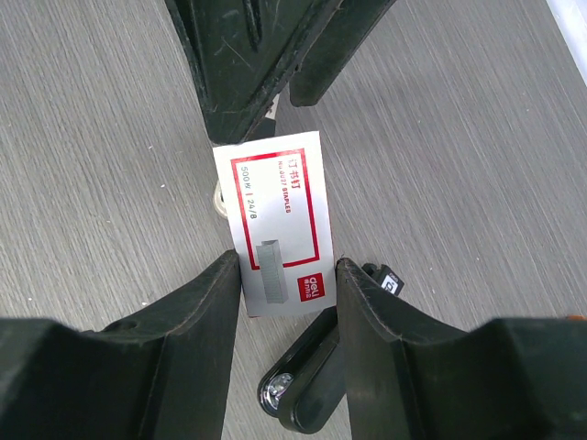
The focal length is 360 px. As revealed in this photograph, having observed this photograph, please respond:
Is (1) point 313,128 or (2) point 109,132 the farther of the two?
(1) point 313,128

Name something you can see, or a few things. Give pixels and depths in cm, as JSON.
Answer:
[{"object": "staples", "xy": [276, 235], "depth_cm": 13.3}]

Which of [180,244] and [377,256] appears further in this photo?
[377,256]

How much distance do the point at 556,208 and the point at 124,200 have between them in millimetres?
452

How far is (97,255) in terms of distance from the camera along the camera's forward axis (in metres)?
0.27

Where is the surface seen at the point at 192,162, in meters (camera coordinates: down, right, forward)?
(-0.048, -0.087, 0.305)

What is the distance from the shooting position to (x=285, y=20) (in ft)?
0.32

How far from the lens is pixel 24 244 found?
26.2cm

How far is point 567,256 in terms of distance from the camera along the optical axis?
39.9 centimetres

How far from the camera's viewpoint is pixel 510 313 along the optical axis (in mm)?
364

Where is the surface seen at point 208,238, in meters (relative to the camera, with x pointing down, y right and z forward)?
(0.016, -0.071, 0.298)

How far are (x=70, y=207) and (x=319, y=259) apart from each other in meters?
0.23

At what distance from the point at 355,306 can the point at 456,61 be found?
1.307 ft

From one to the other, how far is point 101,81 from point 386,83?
269 mm

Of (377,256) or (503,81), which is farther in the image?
(503,81)

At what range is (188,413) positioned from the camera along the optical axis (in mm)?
77

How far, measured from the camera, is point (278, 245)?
0.439 ft

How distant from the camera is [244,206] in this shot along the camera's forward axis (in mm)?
131
